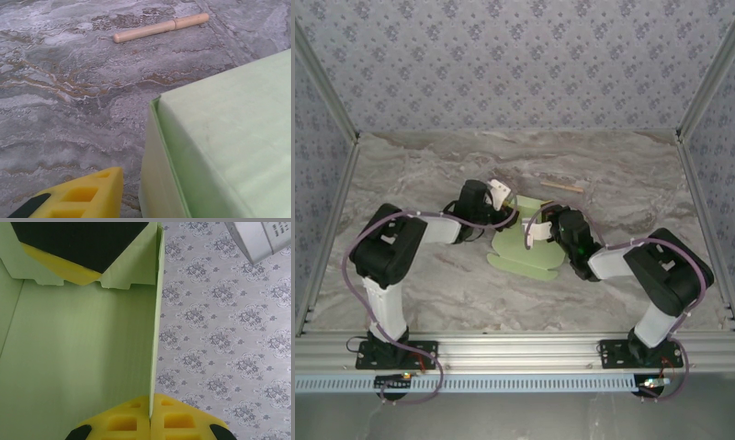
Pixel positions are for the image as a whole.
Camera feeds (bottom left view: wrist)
Question: Using depth, how far is pixel (41, 368) from the white block at (254, 237)? Answer in cm. Leave out the unit.
Answer: 14.8

Question: What depth does the camera see the white block at (254, 237) at? Answer in cm. Leave out the unit.
Answer: 9.4

Question: Quick one: depth of pixel (280, 310)? Answer in cm. Leave out the unit.
Answer: 42.2

Question: What distance is pixel (57, 368) from the camera at? Answer in cm. Leave out the unit.
Answer: 12.6

Question: What's the range from the camera to pixel (95, 330)? Answer in cm. Leave out the unit.
Answer: 13.3

Question: checking depth order, pixel (272, 290) or pixel (41, 368) nearer the camera?
Answer: pixel (41, 368)

